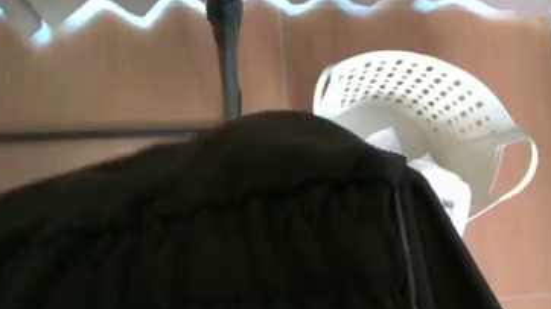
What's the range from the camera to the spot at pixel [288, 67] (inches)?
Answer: The camera is 53.9 in from the spot at pixel [288, 67].
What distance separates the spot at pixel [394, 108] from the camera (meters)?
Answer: The depth is 1.299 m.
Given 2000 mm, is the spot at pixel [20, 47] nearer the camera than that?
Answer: Yes
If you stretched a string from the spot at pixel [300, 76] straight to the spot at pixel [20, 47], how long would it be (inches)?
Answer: Roughly 27.4 in in a straight line.
